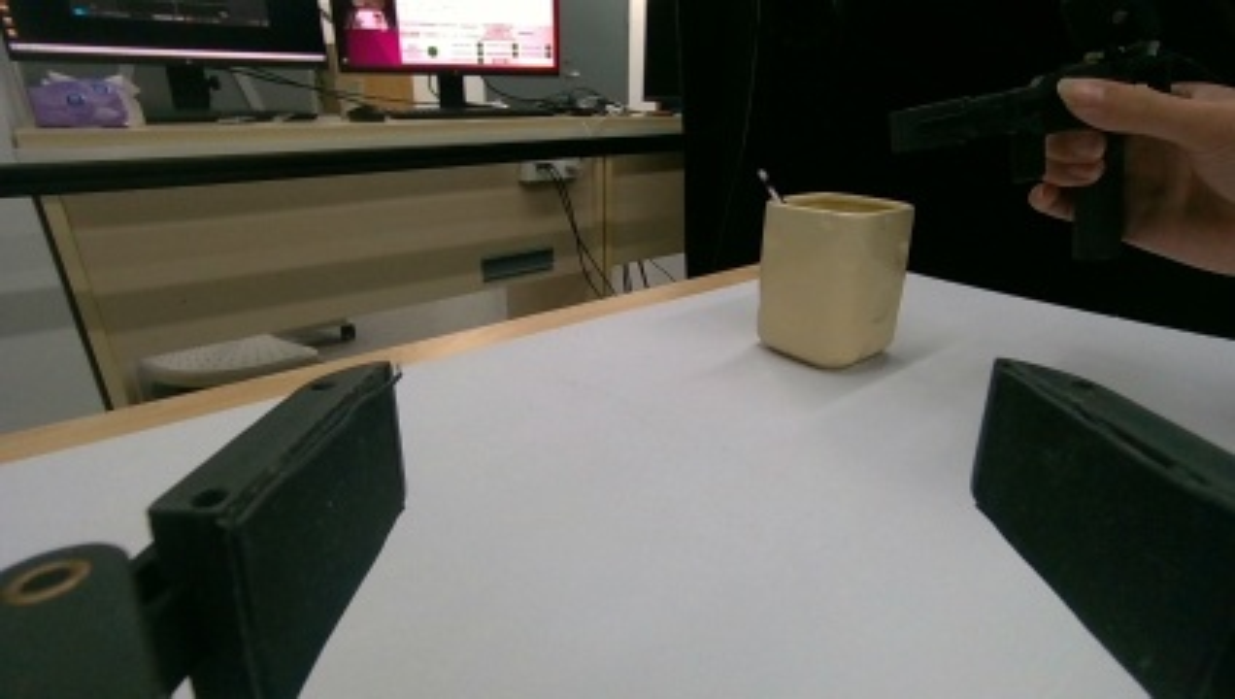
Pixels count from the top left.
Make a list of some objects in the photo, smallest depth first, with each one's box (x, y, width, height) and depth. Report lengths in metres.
- beige ceramic mug: [757, 192, 158, 178], 0.413 m
- purple tissue pack: [29, 79, 99, 49], 1.109 m

